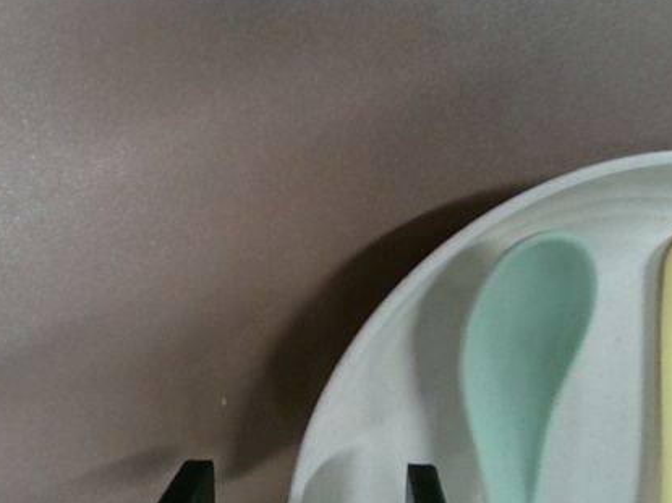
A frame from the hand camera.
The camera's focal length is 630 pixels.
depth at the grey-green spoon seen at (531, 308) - 16 cm
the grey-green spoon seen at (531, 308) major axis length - 8 cm
